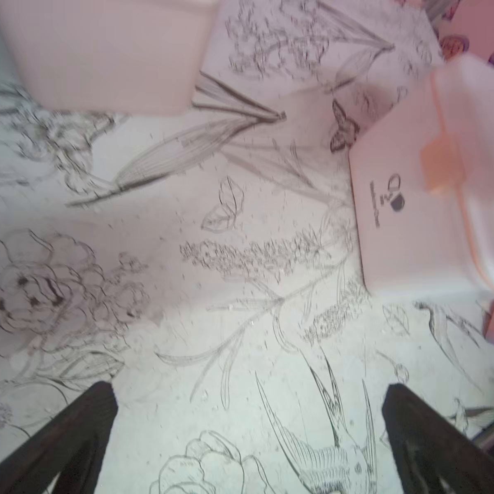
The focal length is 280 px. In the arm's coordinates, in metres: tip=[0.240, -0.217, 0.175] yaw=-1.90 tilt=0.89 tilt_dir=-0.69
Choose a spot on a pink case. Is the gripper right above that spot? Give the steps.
Pink case: at (103, 55)
Going straight down, the gripper lands at: (175, 368)
Error right in the picture ≈ -0.084 m
Error up in the picture ≈ 0.212 m
Picture right, in the arm's axes = (cos(yaw), sin(yaw)) = (cos(-1.90), sin(-1.90)) = (-0.323, -0.946)
Picture up, in the arm's axes = (-sin(yaw), cos(yaw)) = (0.946, -0.323)
Move = error right × picture right + error up × picture up = -0.084 × (-0.323, -0.946) + 0.212 × (0.946, -0.323) = (0.228, 0.011) m
Goal = tip + move = (0.240, -0.217) + (0.228, 0.011) = (0.468, -0.206) m
Length of the move = √(0.228² + 0.011²) = 0.228 m
Lined up (within 0.02 m)? 0.228 ≥ 0.02, so no
